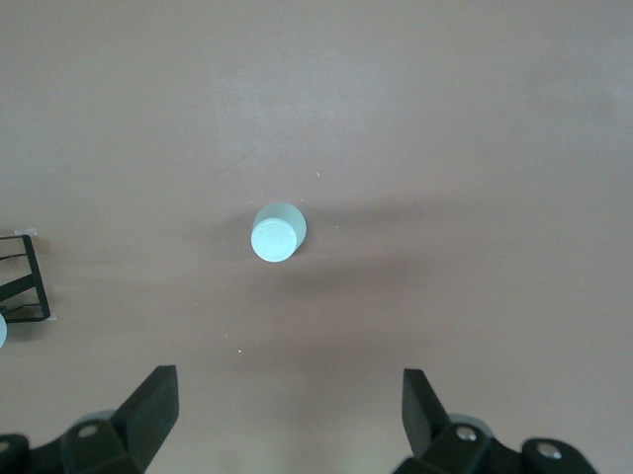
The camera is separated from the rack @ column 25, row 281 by 54 cm.
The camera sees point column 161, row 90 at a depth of 51 cm.
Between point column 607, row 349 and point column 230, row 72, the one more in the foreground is point column 230, row 72.
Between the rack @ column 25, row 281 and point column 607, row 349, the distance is 89 cm.
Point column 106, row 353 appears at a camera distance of 60 cm.
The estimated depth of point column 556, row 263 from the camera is 57 cm.
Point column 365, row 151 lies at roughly 53 cm from the camera.
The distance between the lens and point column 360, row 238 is 56 cm.
